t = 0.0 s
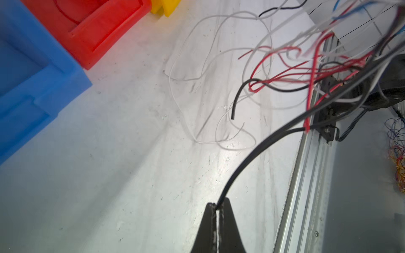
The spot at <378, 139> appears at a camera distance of 50.7 centimetres.
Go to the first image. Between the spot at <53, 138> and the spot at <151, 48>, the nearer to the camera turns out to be the spot at <53, 138>.
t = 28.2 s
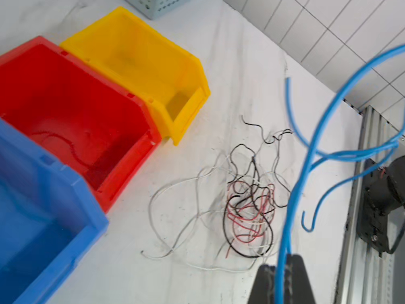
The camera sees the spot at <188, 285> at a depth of 37.3 centimetres.
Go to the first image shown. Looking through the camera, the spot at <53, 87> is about 10.9 centimetres away.
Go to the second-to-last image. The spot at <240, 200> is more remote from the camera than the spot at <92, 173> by 7.2 centimetres.
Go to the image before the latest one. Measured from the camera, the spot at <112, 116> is 16.9 centimetres away.
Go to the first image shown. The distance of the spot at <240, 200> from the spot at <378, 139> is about 62.6 centimetres.
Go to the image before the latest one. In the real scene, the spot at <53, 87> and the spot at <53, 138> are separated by 6.5 centimetres, point to point.
